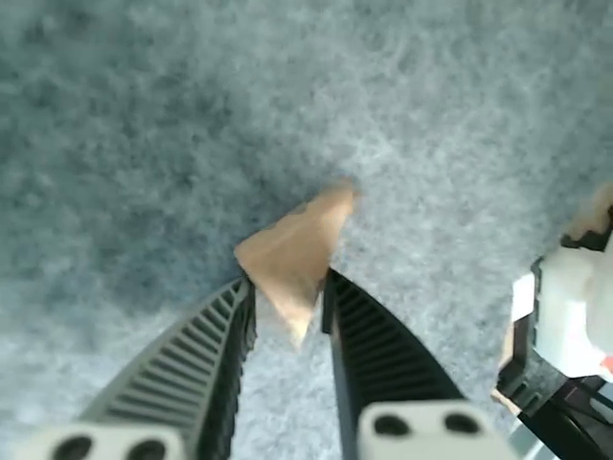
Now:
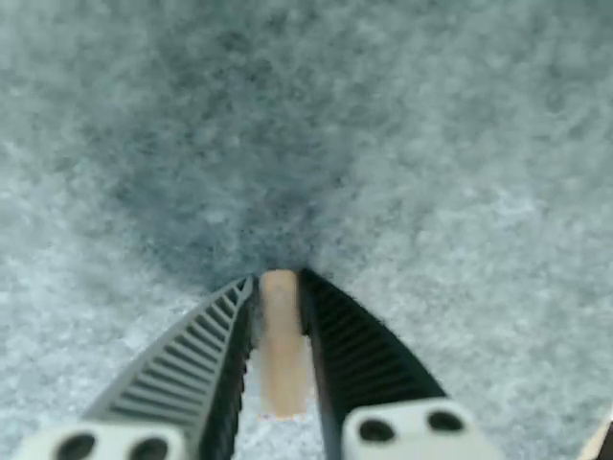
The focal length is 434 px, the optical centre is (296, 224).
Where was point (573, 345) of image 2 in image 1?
[464, 260]
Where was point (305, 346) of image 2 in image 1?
hidden
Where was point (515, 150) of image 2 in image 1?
[358, 99]
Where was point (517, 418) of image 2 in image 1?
[442, 340]
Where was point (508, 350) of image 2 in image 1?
[411, 284]
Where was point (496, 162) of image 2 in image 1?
[343, 116]
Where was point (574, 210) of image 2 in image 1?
[430, 139]
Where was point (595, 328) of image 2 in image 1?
[480, 239]
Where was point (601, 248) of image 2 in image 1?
[464, 167]
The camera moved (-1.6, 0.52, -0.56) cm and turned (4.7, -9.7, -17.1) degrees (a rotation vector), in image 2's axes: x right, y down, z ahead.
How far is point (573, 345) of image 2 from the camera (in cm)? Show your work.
Match in image 1: (464, 260)
Lens distortion: small
Corrected for the turn = (464, 260) rotated by (-4.7, 9.7, 17.1) degrees = (532, 365)
Disparity in x = 532 - 573 = -41 px
Pixels from centre = 532 - 296 = 236 px
Depth = (focal length × move right - pixels from centre × move ahead) / disparity = (434 × (-1.6) - 236 × (-0.56)) / (-41) = (-694.4 - (-132.16)) / (-41) = -562.24 / (-41) = 13.7 cm
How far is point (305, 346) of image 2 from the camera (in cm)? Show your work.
Match in image 1: hidden, so can't triangulate
Estimated depth ≈ 12.1 cm
